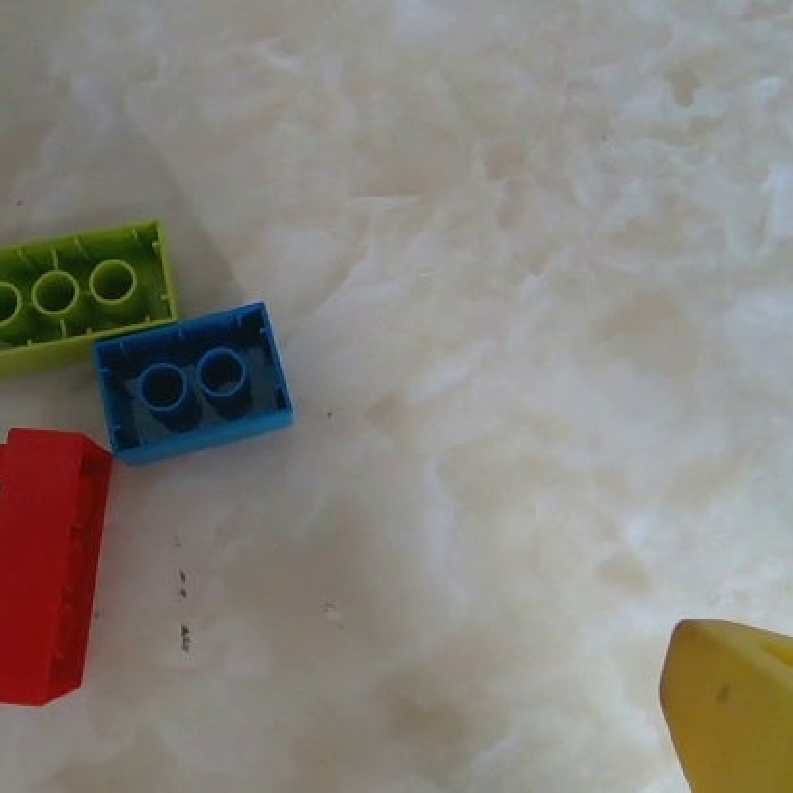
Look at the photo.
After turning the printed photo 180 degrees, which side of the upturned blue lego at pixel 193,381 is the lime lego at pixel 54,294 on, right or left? right
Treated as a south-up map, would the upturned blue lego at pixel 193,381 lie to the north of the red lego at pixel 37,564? no
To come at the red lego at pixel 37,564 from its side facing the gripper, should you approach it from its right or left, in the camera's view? right
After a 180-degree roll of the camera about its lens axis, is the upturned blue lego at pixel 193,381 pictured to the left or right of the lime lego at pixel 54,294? left
